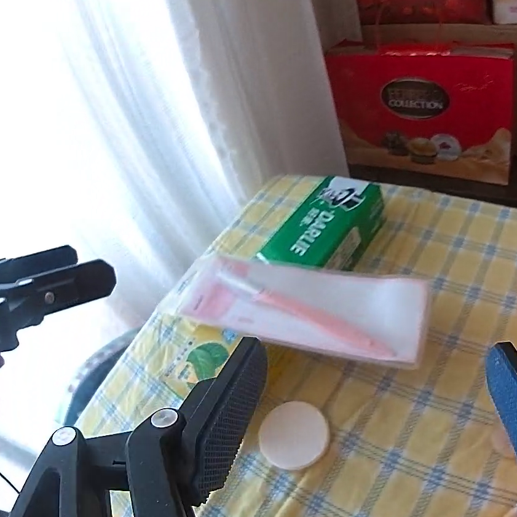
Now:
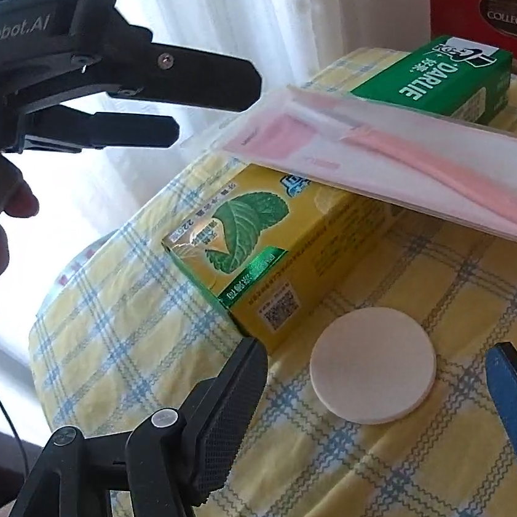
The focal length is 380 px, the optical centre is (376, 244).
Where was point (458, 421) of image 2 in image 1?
[347, 463]
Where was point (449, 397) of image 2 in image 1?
[340, 450]
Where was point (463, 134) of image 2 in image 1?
[331, 283]
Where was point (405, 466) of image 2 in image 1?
[320, 492]
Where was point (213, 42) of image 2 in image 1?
[158, 184]
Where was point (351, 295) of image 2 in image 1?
[279, 394]
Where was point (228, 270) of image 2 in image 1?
hidden
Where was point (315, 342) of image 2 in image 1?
[261, 426]
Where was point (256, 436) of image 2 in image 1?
[236, 484]
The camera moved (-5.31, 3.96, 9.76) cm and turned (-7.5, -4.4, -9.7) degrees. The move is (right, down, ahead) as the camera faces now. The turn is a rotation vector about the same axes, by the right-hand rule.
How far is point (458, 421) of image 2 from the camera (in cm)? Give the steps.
Same point in image 1: (347, 463)
Lens distortion: too large to triangulate
Depth ≈ 13.0 cm
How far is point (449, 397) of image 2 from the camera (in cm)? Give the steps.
Same point in image 1: (340, 450)
Lens distortion: too large to triangulate
Depth ≈ 13.6 cm
